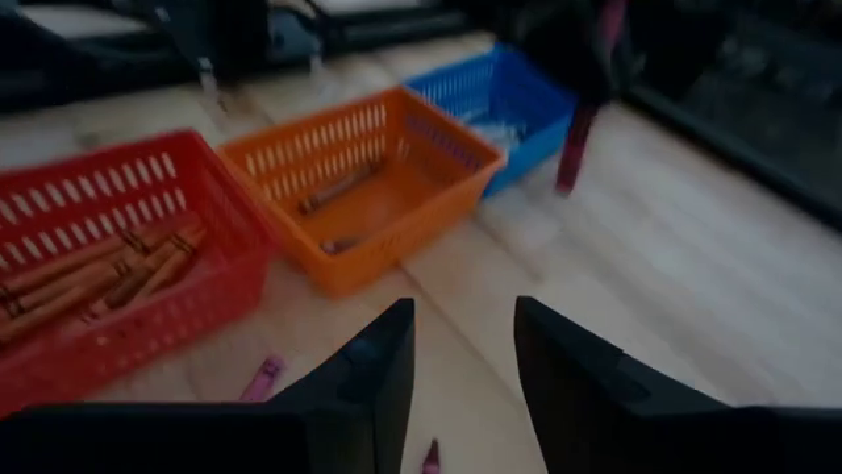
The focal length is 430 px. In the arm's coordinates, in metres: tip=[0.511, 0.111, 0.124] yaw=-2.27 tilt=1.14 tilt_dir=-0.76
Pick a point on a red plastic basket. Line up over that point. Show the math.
Red plastic basket: at (92, 285)
Going straight down, the gripper lands at: (408, 467)
Error right in the image ≈ -0.174 m
Error up in the image ≈ 0.075 m
Image right, in the arm's axes = (cos(yaw), sin(yaw)) = (cos(-2.27), sin(-2.27)) = (-0.644, -0.765)
Image up, in the arm's axes = (-sin(yaw), cos(yaw)) = (0.765, -0.644)
Move = error right × image right + error up × image up = -0.174 × (-0.644, -0.765) + 0.075 × (0.765, -0.644) = (0.169, 0.085) m
Target = tip + move = (0.511, 0.111) + (0.169, 0.085) = (0.680, 0.196) m
Length of the move = √(0.169² + 0.085²) = 0.189 m
Lined up to begin with (within 0.02 m)? 0.189 ≥ 0.02, so no
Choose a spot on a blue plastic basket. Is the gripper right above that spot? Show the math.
Blue plastic basket: at (507, 98)
Going straight down, the gripper lands at: (408, 467)
Error right in the image ≈ 0.085 m
Error up in the image ≈ 0.340 m
Image right, in the arm's axes = (cos(yaw), sin(yaw)) = (cos(-2.27), sin(-2.27)) = (-0.644, -0.765)
Image up, in the arm's axes = (-sin(yaw), cos(yaw)) = (0.765, -0.644)
Move = error right × image right + error up × image up = 0.085 × (-0.644, -0.765) + 0.340 × (0.765, -0.644) = (0.205, -0.284) m
Target = tip + move = (0.511, 0.111) + (0.205, -0.284) = (0.716, -0.173) m
Length of the move = √(0.205² + (-0.284)²) = 0.350 m
Lined up (within 0.02 m)? 0.350 ≥ 0.02, so no
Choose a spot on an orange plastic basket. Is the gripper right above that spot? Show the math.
Orange plastic basket: at (363, 184)
Going straight down, the gripper lands at: (408, 467)
Error right in the image ≈ -0.043 m
Error up in the image ≈ 0.197 m
Image right, in the arm's axes = (cos(yaw), sin(yaw)) = (cos(-2.27), sin(-2.27)) = (-0.644, -0.765)
Image up, in the arm's axes = (-sin(yaw), cos(yaw)) = (0.765, -0.644)
Move = error right × image right + error up × image up = -0.043 × (-0.644, -0.765) + 0.197 × (0.765, -0.644) = (0.178, -0.094) m
Target = tip + move = (0.511, 0.111) + (0.178, -0.094) = (0.689, 0.017) m
Length of the move = √(0.178² + (-0.094)²) = 0.201 m
Lined up (within 0.02 m)? 0.201 ≥ 0.02, so no
